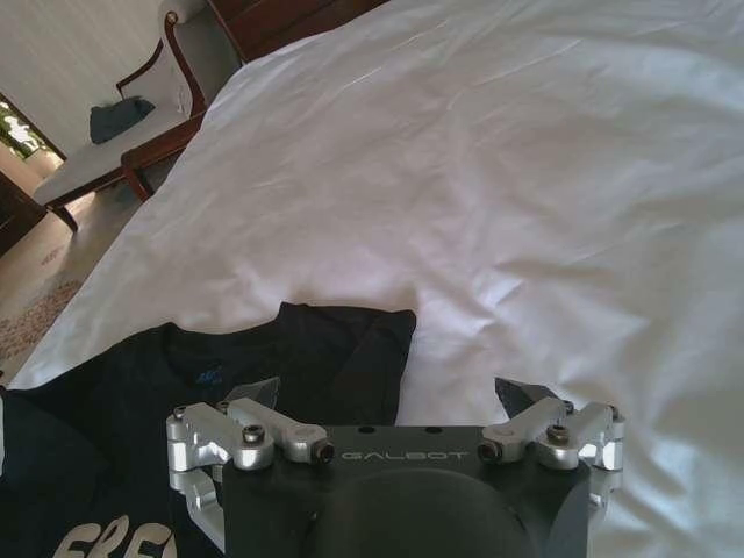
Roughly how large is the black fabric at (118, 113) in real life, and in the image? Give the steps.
True size ≈ 44.9 cm
Edge pixels: (89, 130), (143, 100)
Size in the image = sqrt((143 - 89)^2 + (130 - 100)^2) = 62 px
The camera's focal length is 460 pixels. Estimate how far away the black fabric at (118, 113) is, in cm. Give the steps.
Distance from the camera = focal length * true size / size in the image = 460 * 44.9 / 62 = 333.1 cm
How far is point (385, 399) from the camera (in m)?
0.337
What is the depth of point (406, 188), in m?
0.509
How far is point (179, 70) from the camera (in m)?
2.570
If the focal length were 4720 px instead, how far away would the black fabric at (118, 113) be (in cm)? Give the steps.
Distance from the camera = focal length * true size / size in the image = 4720 * 44.9 / 62 = 3418.2 cm
